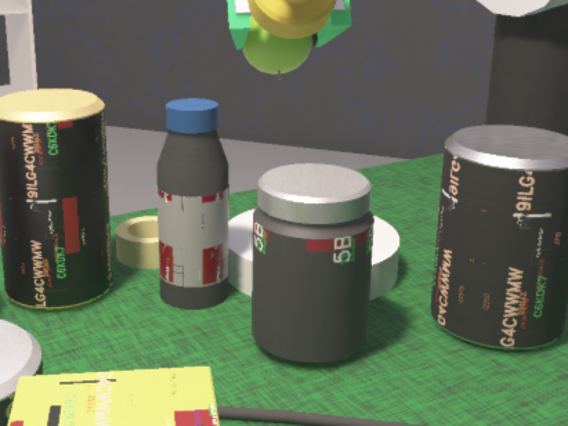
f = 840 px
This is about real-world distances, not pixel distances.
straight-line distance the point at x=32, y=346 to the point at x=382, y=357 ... 185 mm.
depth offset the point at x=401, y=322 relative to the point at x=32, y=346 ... 106 mm.
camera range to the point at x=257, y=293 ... 447 mm.
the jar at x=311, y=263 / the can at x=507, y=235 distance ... 104 mm.
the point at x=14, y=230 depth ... 476 mm.
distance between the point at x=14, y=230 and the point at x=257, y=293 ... 148 mm.
